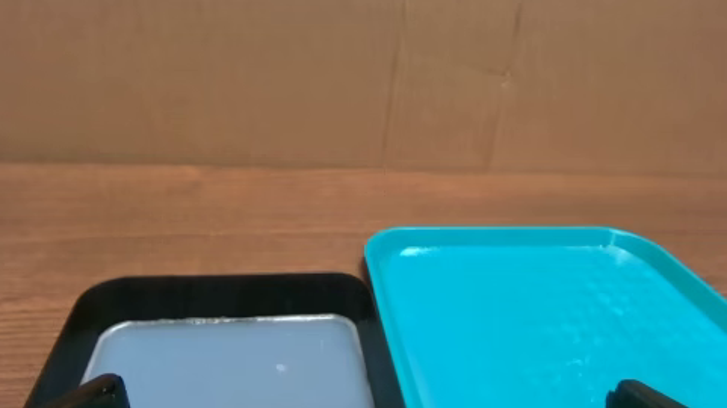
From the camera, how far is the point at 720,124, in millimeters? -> roughly 696 millimeters
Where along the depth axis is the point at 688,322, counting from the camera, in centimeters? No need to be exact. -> roughly 40 centimeters
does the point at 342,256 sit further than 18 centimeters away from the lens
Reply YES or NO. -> YES
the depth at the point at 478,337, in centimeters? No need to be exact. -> roughly 36 centimeters
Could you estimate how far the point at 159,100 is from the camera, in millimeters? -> roughly 558 millimeters
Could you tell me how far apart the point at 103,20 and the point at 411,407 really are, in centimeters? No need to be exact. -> roughly 49 centimeters
